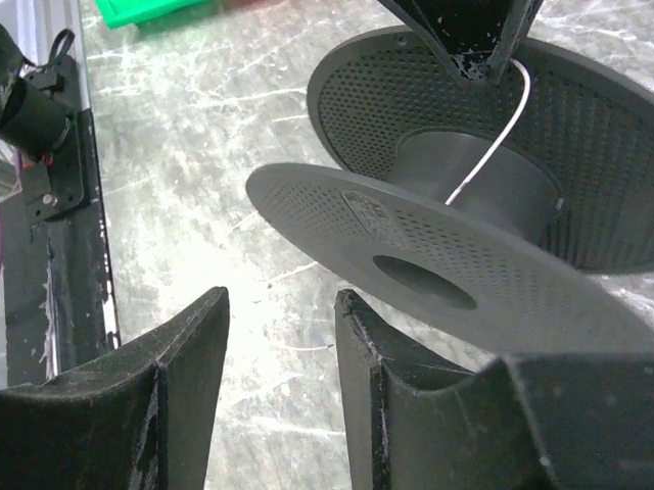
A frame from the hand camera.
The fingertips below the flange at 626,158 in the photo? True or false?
True.
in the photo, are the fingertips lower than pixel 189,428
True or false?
False.
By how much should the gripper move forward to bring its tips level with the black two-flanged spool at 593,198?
Measured along the approach axis, the fingertips are short of the black two-flanged spool at 593,198 by 4.6 cm.
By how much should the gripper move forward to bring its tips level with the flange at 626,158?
Measured along the approach axis, the fingertips are short of the flange at 626,158 by 4.3 cm.
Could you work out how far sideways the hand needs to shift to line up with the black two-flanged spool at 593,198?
The horizontal offset in the image from the tool tip to the black two-flanged spool at 593,198 is 12.4 cm right.
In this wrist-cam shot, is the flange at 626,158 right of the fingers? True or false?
true
